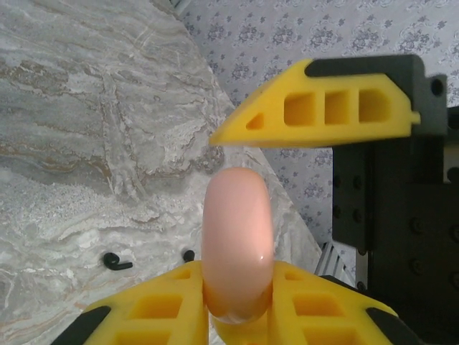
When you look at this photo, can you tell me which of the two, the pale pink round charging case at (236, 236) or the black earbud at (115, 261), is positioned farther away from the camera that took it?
black earbud
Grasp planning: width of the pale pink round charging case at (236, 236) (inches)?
0.8
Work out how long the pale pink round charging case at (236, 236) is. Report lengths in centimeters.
4.3
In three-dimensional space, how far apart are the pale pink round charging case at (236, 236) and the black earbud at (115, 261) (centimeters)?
25.7
